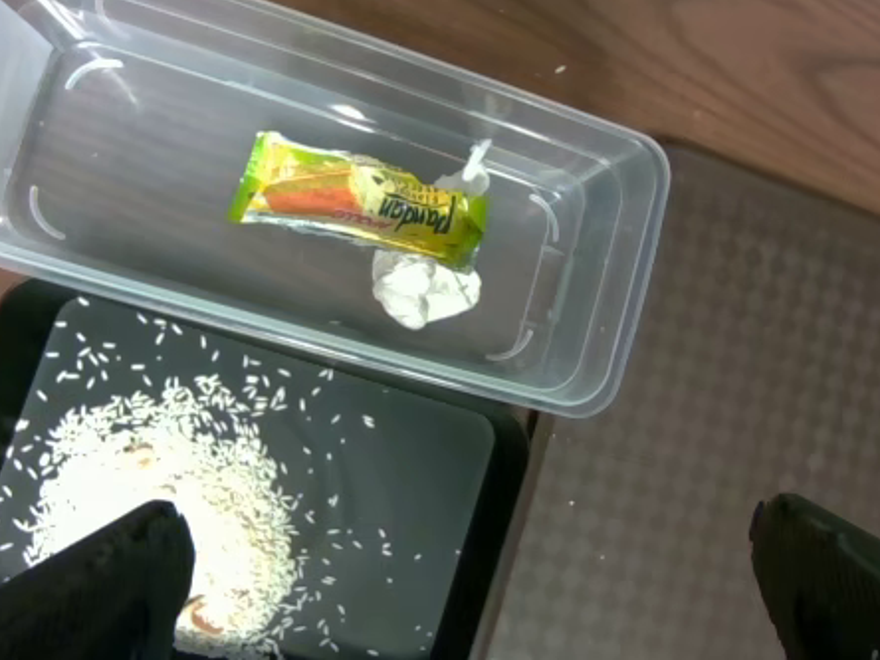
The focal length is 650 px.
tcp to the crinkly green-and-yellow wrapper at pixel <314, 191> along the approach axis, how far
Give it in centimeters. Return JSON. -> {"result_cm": 25.7}
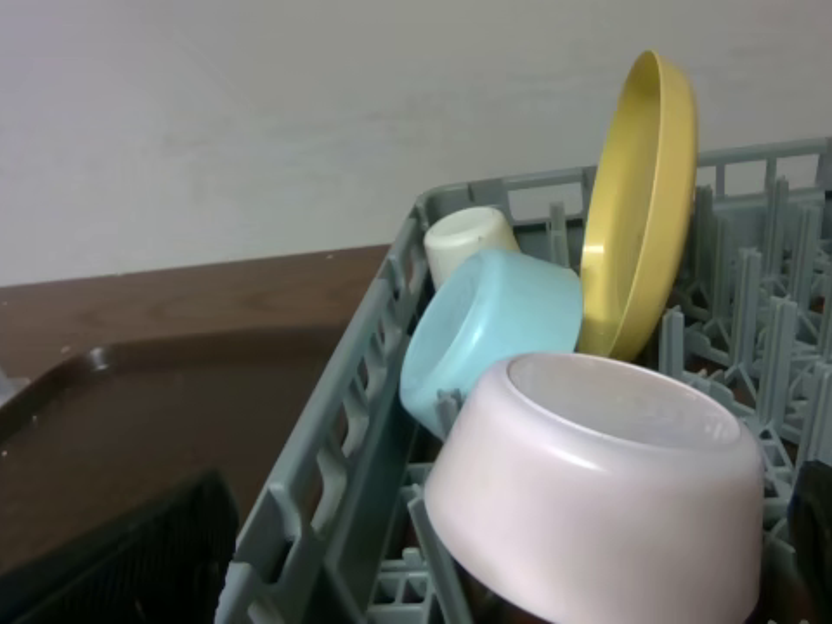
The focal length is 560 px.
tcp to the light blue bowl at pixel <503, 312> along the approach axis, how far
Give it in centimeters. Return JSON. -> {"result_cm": 16.4}
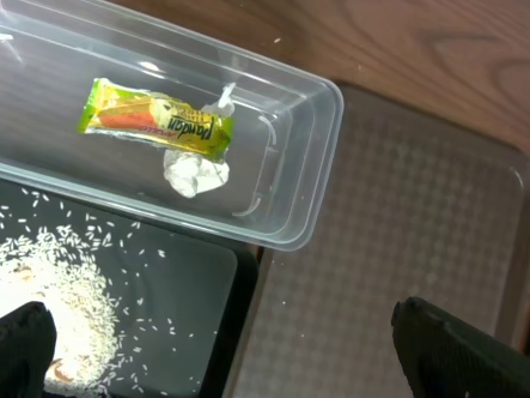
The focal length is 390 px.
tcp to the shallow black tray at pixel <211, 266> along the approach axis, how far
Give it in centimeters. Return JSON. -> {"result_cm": 23.1}
